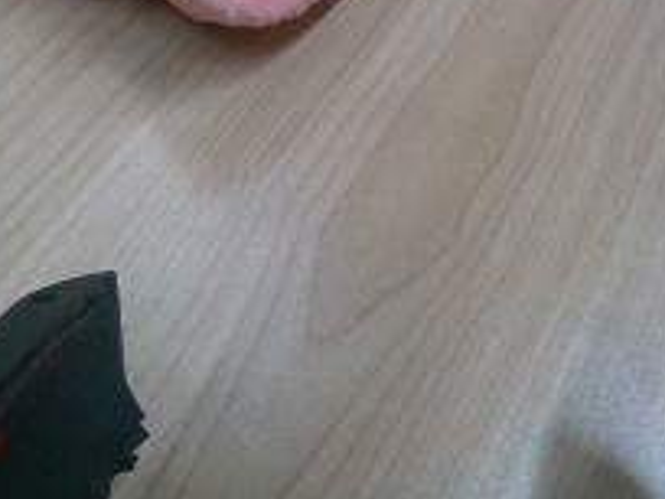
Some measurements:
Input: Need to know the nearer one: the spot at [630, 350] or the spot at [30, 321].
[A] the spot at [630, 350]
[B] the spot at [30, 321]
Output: [B]
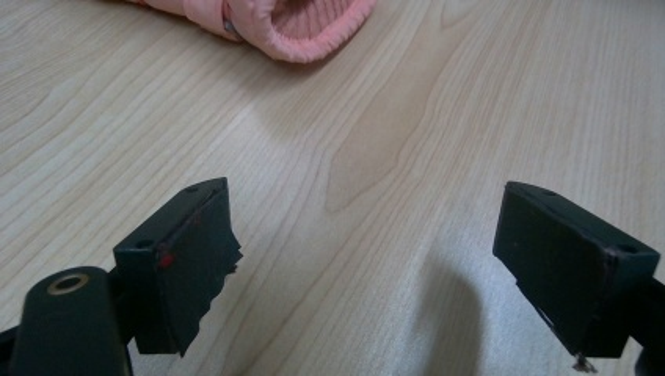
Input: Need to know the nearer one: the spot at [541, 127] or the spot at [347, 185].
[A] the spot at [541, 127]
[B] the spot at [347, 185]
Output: [B]
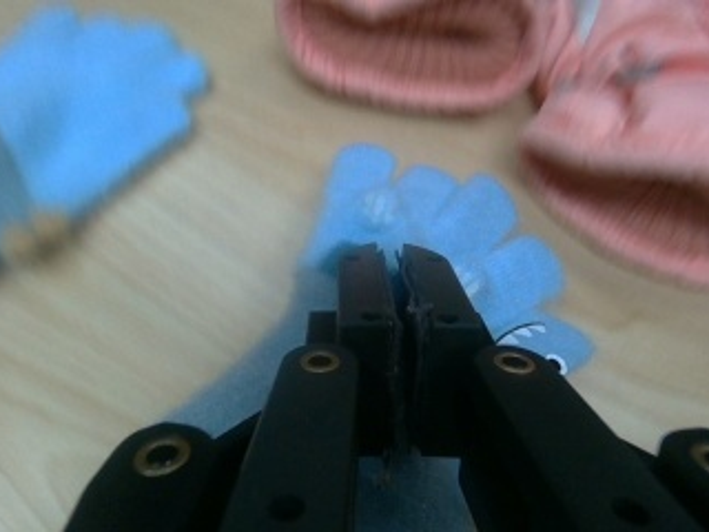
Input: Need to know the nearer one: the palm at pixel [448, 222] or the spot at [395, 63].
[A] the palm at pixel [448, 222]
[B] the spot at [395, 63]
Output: [A]
